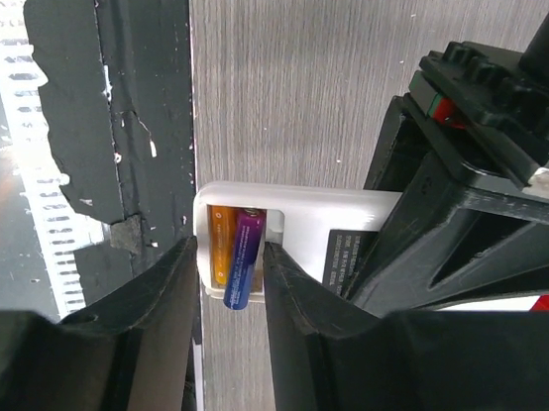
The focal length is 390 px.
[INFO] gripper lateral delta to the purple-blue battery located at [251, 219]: 0.8 centimeters to the right
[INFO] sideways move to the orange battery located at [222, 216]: 0.2 centimeters to the left
